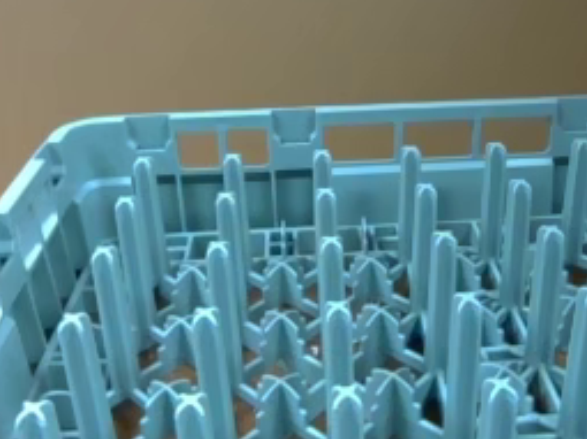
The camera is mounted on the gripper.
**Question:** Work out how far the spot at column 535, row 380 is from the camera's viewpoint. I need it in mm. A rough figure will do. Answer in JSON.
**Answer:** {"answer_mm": 367}

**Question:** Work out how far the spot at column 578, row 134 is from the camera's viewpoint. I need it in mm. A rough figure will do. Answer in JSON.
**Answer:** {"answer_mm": 463}

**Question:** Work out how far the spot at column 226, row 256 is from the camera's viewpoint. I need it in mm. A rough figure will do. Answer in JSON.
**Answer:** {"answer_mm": 353}

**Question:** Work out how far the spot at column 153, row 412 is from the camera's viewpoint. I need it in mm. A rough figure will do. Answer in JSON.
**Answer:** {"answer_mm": 353}

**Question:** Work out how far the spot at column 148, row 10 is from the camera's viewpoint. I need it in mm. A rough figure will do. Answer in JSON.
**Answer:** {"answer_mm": 565}

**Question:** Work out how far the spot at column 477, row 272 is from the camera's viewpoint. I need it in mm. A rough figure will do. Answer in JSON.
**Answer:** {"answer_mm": 448}

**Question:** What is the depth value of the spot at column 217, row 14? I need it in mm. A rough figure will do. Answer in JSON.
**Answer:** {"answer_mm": 568}

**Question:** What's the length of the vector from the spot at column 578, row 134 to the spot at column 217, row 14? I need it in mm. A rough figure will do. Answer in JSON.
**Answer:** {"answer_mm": 281}

